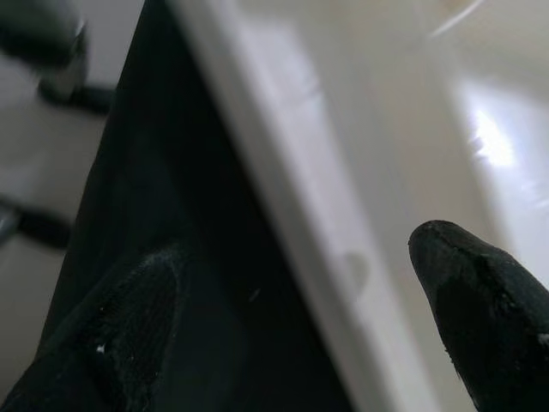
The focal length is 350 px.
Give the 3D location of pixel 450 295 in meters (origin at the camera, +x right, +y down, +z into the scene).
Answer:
(0.040, 0.021, 0.079)

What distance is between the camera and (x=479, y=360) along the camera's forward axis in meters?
0.069

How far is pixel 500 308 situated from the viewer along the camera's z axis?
0.064 m

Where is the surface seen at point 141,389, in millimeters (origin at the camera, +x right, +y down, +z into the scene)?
(-27, 38, 72)

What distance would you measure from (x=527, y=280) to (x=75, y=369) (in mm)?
82

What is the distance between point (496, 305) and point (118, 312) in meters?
0.071

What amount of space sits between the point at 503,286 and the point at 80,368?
0.251 ft

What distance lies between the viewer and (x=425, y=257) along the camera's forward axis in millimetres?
92

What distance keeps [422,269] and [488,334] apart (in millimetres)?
27

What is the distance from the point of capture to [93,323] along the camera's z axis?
0.207ft

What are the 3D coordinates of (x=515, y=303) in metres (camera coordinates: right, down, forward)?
(0.043, 0.018, 0.061)

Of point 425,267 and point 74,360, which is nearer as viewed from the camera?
point 74,360

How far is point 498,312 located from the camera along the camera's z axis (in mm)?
64

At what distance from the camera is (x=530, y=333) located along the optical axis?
59 mm

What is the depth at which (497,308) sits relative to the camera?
0.064m

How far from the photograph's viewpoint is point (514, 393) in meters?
0.061

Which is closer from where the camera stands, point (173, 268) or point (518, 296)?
point (518, 296)

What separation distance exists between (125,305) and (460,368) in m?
0.071

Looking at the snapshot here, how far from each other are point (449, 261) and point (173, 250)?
6.7 centimetres

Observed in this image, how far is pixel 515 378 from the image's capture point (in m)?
0.060
